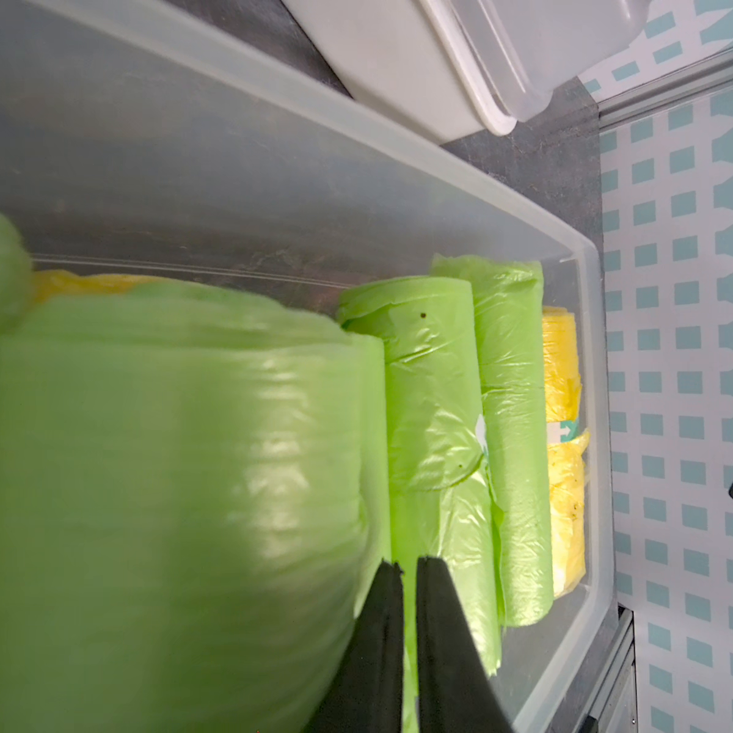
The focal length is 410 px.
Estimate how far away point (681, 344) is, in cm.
59.1
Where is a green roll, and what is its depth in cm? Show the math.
Position in the image: (508, 283)
Edge pixels: (484, 259), (552, 603)
Size in the image = √((552 - 484)² + (603 - 259)²) = 351 px
Actual size ≈ 14.1 cm
Depth = focal length · actual size / size in the image = 410 · 14.1 / 351 = 16.5 cm
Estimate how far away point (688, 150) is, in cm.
58.3
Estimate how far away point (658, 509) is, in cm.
61.5
